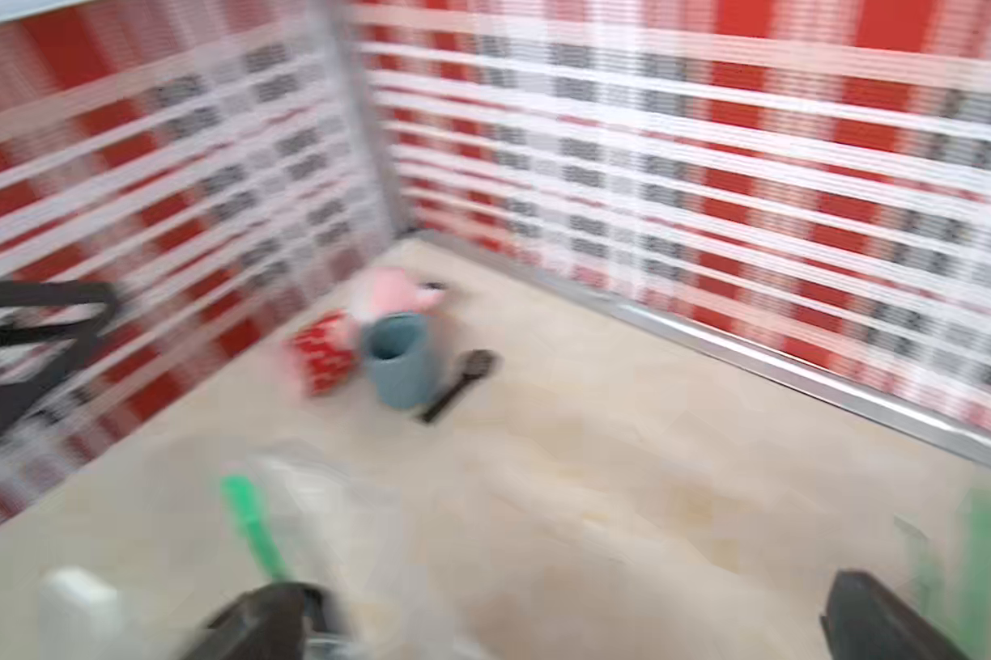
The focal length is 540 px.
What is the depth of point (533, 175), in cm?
71.6
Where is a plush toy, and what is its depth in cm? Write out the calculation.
Position in the image: (387, 293)
Opposite edges: (298, 370), (413, 278)
Apparent size = sqrt((413 - 298)**2 + (370 - 278)**2) = 147 px
Real size ~ 15.6 cm
Distance from the camera = focal length * real size / apparent size = 540 * 15.6 / 147 = 57.3 cm
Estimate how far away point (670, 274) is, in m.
0.685
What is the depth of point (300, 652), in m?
0.096
